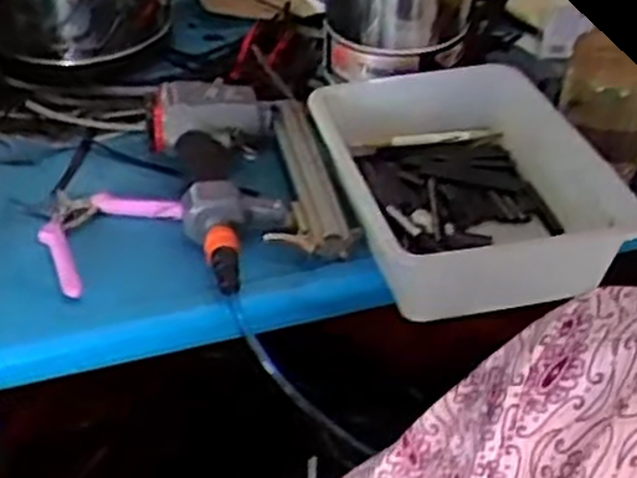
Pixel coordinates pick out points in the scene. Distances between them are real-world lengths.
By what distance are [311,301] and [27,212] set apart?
282 millimetres

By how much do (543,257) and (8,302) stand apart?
1.368 feet

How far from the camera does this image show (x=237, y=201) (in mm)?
759

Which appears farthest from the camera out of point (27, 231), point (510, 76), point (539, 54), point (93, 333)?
point (539, 54)

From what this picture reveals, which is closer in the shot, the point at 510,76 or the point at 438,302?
the point at 438,302

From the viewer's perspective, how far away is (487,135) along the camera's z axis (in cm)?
88.9

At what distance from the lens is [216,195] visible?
0.75m

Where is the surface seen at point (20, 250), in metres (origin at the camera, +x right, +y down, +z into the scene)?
(-0.259, 0.010, 0.770)

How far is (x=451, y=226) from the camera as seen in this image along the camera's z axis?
79.3 centimetres

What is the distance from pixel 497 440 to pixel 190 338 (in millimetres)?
480

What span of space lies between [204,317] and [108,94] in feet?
1.11

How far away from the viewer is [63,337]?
0.69 meters

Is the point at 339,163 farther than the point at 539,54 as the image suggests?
No

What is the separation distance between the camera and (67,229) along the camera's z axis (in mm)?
790

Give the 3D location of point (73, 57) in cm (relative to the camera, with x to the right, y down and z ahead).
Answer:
(-27.1, -20.1, 98.3)

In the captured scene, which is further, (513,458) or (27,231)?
(27,231)

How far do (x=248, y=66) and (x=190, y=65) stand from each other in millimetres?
74

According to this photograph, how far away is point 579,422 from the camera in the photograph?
25.8cm

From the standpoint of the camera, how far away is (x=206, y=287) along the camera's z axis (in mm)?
737

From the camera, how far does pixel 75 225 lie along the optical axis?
0.79m

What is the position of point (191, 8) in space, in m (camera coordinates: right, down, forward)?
(-0.158, -0.288, 1.114)

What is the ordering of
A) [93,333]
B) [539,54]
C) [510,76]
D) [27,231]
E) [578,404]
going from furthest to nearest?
[539,54]
[510,76]
[27,231]
[93,333]
[578,404]

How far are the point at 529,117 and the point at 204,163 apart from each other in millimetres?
316
